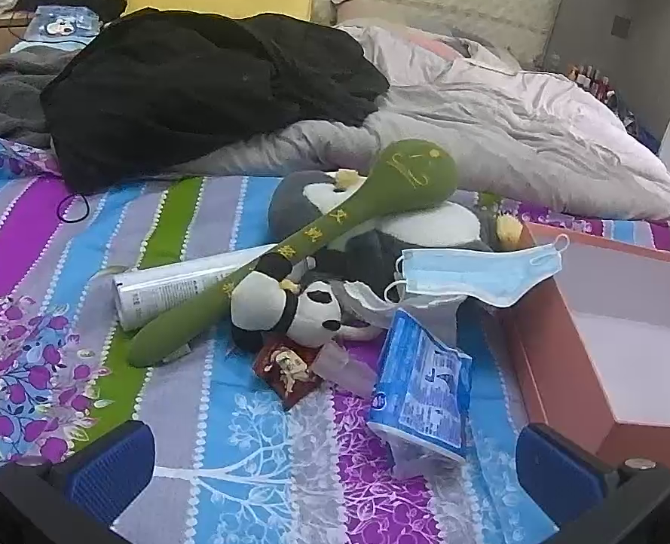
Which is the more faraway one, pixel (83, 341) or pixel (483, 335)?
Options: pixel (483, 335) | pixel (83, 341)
pixel (483, 335)
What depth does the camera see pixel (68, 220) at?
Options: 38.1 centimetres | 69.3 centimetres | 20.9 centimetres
69.3 centimetres
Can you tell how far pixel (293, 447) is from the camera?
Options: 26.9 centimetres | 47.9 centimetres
47.9 centimetres
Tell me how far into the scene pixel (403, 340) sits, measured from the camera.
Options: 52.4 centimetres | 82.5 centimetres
52.4 centimetres
